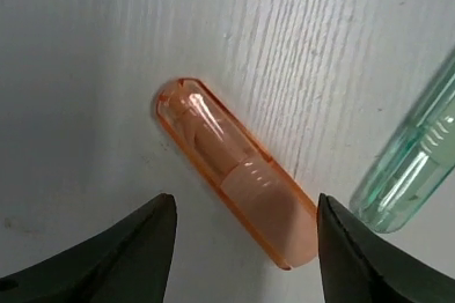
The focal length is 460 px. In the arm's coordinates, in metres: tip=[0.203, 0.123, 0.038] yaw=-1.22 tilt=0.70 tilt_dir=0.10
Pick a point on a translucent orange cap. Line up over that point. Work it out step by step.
Translucent orange cap: pixel (252, 183)
Going straight down, the gripper lands at: (237, 190)
Gap right in the image: about 0.005 m
Gap up in the image: about 0.002 m
Image right, in the arm's axes = (cos(yaw), sin(yaw)) = (cos(-1.22), sin(-1.22)) = (0.344, -0.939)
Image up, in the arm's axes = (-sin(yaw), cos(yaw)) = (0.939, 0.344)
Move = gap right * image right + gap up * image up = 0.005 * (0.344, -0.939) + 0.002 * (0.939, 0.344) = (0.004, -0.004) m
Goal = tip + move = (0.203, 0.123) + (0.004, -0.004) = (0.207, 0.119) m
Distance to move = sqrt(0.004^2 + (-0.004)^2) = 0.006 m
Already lined up (within 0.02 m)? 0.006 < 0.02, so yes
